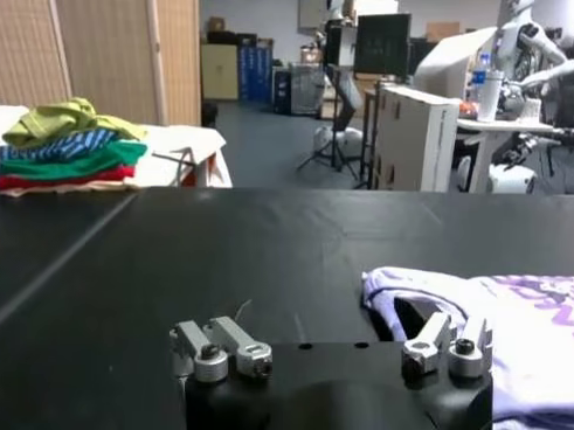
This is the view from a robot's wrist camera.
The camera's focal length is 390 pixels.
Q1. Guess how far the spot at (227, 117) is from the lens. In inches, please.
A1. 236 inches.

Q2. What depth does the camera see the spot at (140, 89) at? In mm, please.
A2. 2102 millimeters.

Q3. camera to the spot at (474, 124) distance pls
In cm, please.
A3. 144 centimeters.

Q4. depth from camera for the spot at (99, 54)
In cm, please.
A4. 206 centimeters.

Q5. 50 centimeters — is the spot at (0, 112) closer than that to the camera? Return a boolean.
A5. False

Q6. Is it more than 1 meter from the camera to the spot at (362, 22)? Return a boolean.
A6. True

